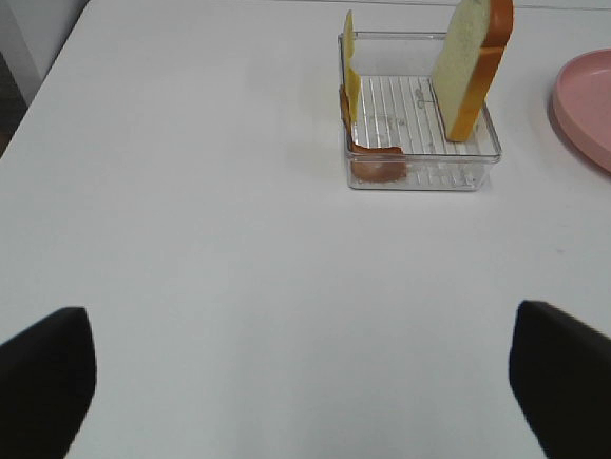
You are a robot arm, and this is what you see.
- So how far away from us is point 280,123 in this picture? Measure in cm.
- about 53.3 centimeters
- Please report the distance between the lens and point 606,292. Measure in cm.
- about 42.1 centimeters
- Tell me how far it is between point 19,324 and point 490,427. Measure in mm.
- about 338 millimeters
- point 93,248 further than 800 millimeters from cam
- no
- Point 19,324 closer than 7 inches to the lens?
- no
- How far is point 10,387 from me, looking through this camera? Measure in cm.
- about 8.9 centimeters
